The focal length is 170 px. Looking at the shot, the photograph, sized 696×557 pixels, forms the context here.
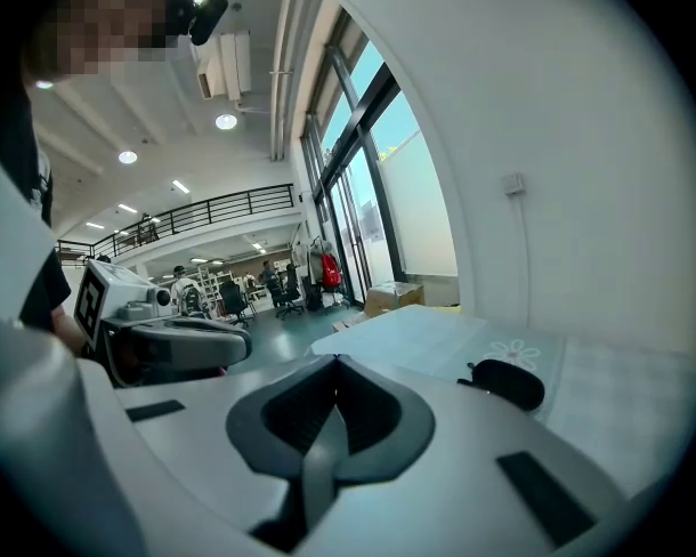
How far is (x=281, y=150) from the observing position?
14.062 feet

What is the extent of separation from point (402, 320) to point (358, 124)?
2.195 m

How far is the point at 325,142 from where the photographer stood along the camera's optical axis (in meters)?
3.042

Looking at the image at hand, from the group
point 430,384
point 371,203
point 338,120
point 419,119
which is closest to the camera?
point 430,384

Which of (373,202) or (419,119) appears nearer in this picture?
(419,119)

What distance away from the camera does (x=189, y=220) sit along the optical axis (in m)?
3.822

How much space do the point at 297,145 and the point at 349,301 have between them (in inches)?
178.03

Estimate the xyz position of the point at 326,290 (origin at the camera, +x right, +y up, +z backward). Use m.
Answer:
(-0.420, -0.240, -3.391)

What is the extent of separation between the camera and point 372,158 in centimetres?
172.7

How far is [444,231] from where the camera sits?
132.3 centimetres

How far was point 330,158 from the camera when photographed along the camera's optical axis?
2511mm

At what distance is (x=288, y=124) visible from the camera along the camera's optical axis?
347.8 cm

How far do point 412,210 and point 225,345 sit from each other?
178.5 centimetres

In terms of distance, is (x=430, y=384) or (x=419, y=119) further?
(x=419, y=119)

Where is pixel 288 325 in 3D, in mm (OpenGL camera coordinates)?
(-1196, -960, -3281)

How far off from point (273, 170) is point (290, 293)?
3877 mm

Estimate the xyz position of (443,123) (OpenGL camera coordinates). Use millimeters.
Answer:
(530, 833, -668)

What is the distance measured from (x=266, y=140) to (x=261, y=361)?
6038 millimetres

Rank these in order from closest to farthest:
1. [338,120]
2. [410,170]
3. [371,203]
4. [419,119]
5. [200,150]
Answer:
[419,119] → [410,170] → [371,203] → [338,120] → [200,150]

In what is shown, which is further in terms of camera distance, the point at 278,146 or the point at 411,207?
the point at 278,146

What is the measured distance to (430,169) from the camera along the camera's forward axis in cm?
121.2

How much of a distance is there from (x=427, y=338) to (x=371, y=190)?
1.961 metres

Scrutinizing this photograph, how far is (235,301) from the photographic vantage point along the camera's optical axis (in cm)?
368.5
